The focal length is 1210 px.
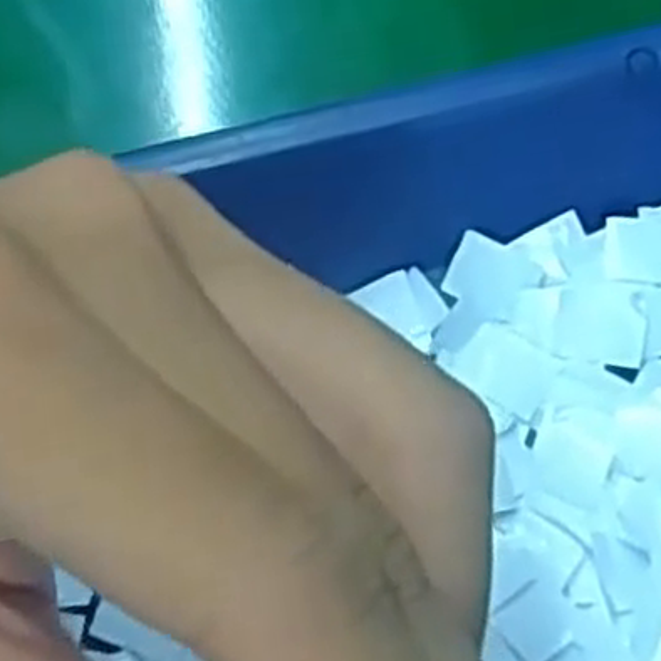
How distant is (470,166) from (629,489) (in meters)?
0.076

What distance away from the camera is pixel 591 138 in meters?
0.262

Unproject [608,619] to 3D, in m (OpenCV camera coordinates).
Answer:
(0.054, 0.055, 0.236)

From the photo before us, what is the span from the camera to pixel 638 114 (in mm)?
259

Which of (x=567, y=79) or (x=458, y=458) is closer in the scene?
(x=458, y=458)

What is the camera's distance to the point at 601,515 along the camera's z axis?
24.4cm

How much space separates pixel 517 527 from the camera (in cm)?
24.8

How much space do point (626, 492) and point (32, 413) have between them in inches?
6.41

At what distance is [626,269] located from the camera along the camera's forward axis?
0.266 meters

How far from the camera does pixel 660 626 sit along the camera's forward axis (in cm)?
23.2

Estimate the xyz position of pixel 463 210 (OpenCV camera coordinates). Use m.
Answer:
(0.030, -0.027, 0.267)

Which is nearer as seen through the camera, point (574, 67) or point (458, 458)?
point (458, 458)

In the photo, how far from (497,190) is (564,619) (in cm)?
9.1

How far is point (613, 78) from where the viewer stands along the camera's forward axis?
0.254 m

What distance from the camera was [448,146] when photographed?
0.849 ft

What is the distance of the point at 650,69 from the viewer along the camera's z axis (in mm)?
253

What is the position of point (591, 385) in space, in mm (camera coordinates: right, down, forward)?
(56, 12, 258)

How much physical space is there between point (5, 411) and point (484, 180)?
16.9cm

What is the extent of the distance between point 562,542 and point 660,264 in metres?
0.066

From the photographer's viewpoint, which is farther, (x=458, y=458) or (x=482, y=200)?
(x=482, y=200)
